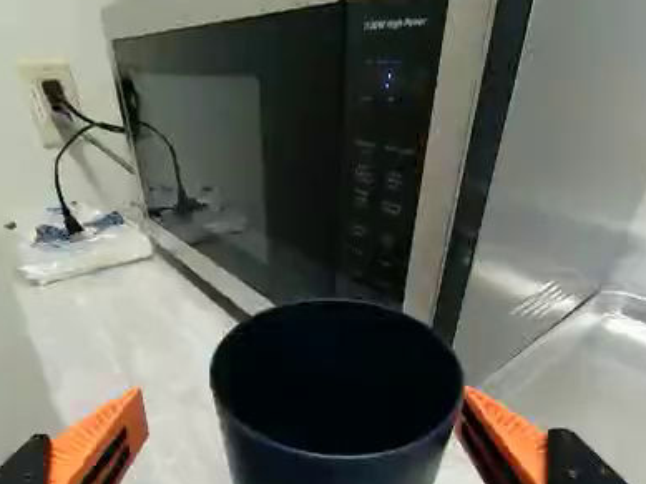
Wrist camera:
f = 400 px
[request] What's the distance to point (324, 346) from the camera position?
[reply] 18.2 cm.
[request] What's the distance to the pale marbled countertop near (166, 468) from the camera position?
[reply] 27.1 cm.
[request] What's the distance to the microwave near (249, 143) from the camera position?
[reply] 33.5 cm.
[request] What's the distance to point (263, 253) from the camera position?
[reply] 36.3 cm.
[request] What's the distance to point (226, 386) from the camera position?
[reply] 13.8 cm.
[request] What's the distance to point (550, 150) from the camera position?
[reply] 25.4 cm.
